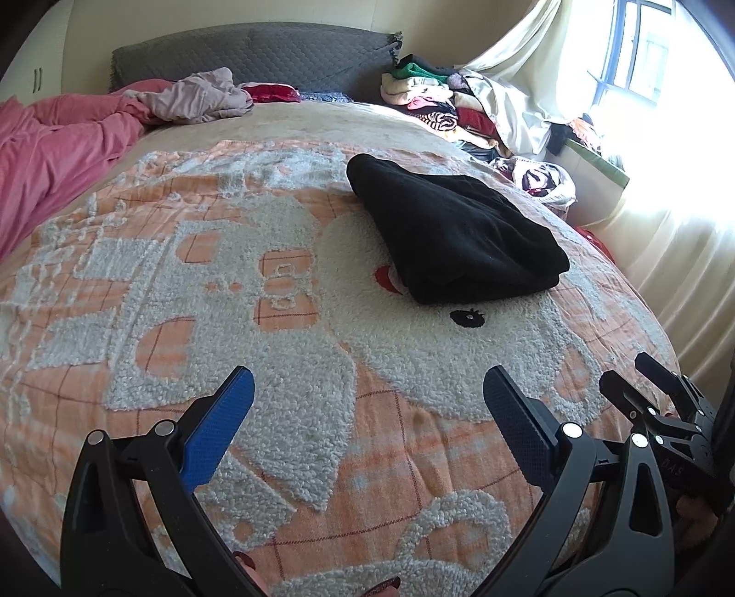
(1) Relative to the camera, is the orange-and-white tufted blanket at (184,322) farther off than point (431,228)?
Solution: Nope.
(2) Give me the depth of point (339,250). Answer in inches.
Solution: 10.9 inches.
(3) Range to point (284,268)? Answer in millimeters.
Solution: 244 millimeters.
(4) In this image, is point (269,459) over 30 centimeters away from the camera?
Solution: Nope.
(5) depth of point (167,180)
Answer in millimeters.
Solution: 306 millimeters.
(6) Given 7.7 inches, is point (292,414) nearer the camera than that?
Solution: Yep.
